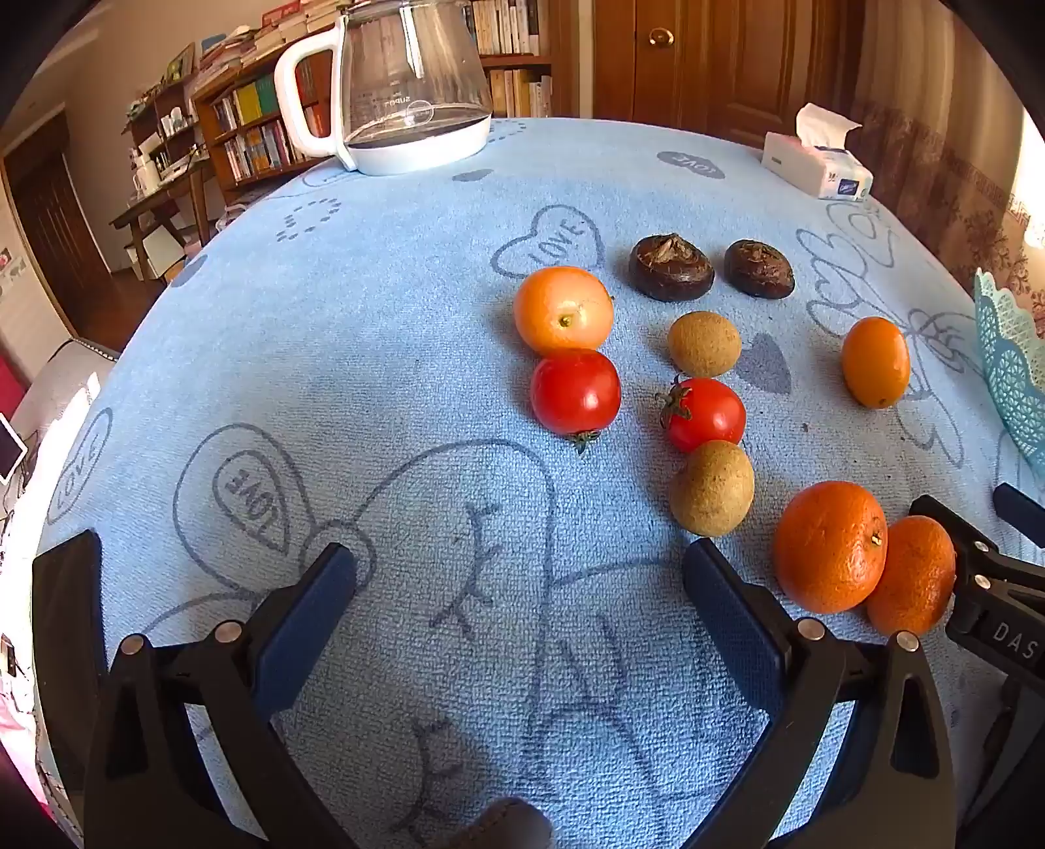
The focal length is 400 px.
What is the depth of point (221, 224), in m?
1.40
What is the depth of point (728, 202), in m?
0.24
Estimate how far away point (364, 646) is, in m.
0.09
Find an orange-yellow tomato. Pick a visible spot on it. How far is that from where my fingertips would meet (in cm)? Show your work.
Where the fingertips would meet: at (518, 535), depth ≈ 13.1 cm
Orange-yellow tomato: at (562, 311), depth ≈ 12.8 cm
Ahead = object depth - fingertip depth = 12.8 - 13.1 = -0.3 cm
Right of the fingertips ≈ 1.5 cm
Down from the fingertips ≈ -7.4 cm
Straight-line distance = √(ahead² + right² + down²) = √((-0.3)² + 1.5² + (-7.4)²) = 7.6 cm
